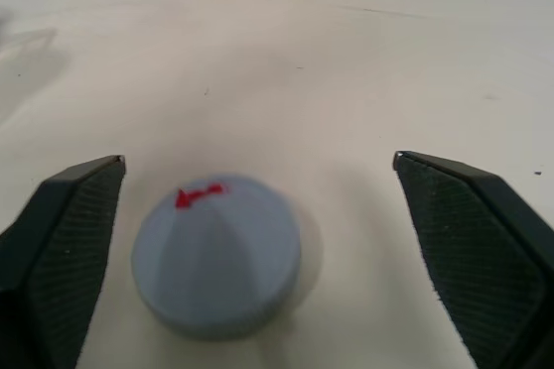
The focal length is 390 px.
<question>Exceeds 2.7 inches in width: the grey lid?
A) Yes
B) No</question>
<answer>B</answer>
